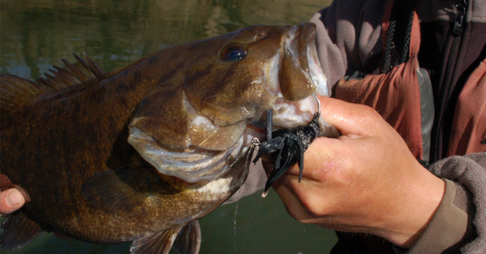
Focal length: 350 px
| the black jig lure seen at x=286, y=147 physical width | 26 millimetres |
